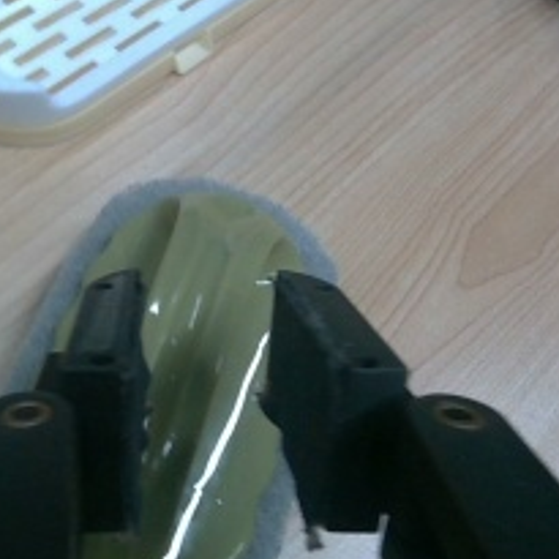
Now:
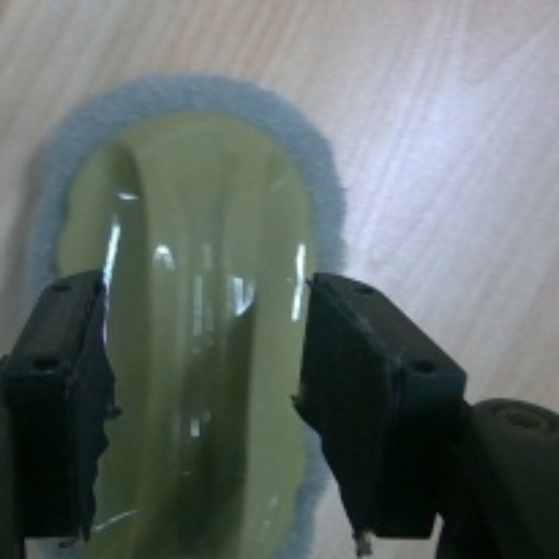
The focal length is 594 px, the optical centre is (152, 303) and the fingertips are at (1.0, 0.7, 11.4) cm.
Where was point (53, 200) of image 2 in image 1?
[98, 237]
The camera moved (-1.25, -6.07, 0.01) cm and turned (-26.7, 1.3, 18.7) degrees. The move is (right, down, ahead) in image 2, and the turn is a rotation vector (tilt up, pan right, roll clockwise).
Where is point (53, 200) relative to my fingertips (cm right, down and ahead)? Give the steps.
Match in image 1: (98, 237)
Lens distortion: small
Without the rotation = (98, 237) rotated by (26.7, -1.3, -18.7) degrees = (1, -49)
Disparity in y = -49 − 200 = -249 px
Pixels from centre = -49 − 303 = -352 px
Depth = (focal length × move down − pixels from centre × move ahead) / disparity = (594 × (-6.07) − (-352) × 0.01) / (-249) = (-3605.58 − (-3.52)) / (-249) = -3602.06 / (-249) = 14.5 cm
Right of the camera = (x − centre x) × depth / focal length = (53 − 152) × 14.5 / 594 = -2.4 cm
Down from the camera = (y − centre y) × depth / focal length = (200 − 303) × 14.5 / 594 = -2.5 cm
Offset = (right, down, depth) − fingertips = (-2.4, -2.5, 14.5) − (1.0, 0.7, 11.4) = (-3.4, -3.2, 3.1) cm
Is that point where the fingertips would close? no
